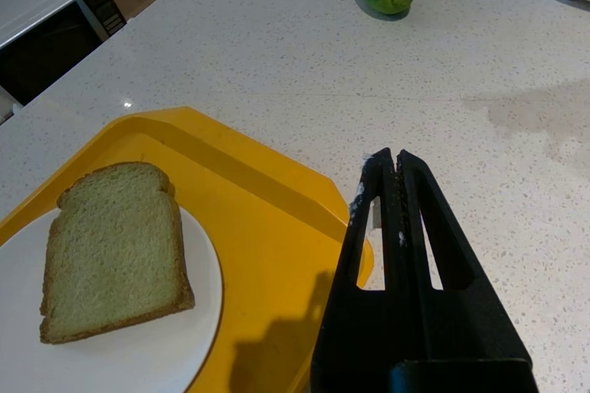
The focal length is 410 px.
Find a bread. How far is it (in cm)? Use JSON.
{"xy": [113, 249], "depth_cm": 32.8}
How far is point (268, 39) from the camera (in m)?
0.487
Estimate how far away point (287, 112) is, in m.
0.431
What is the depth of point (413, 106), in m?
0.433
